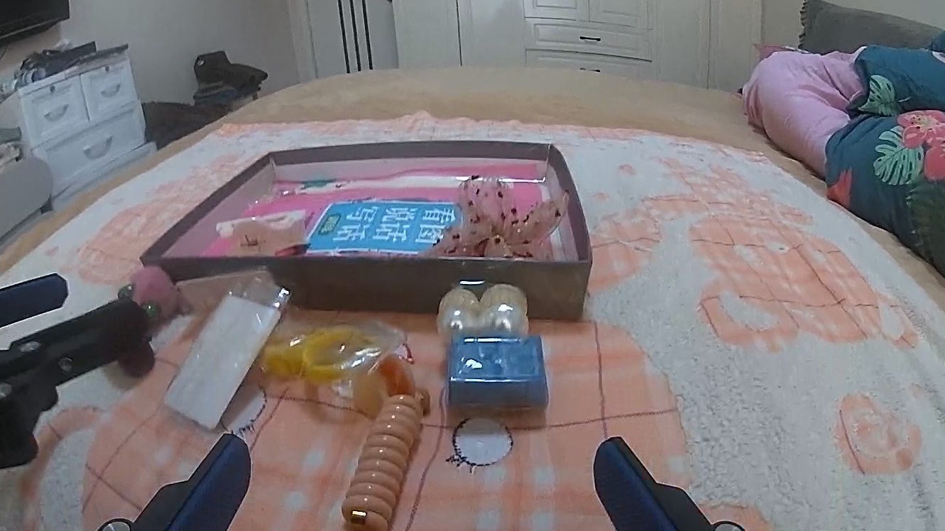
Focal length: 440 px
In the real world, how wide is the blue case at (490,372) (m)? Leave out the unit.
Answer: 0.041
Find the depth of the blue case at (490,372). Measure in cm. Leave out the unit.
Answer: 18.0
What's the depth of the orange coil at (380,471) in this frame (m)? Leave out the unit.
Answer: 0.153
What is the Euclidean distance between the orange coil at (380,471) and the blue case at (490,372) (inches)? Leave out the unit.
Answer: 2.4
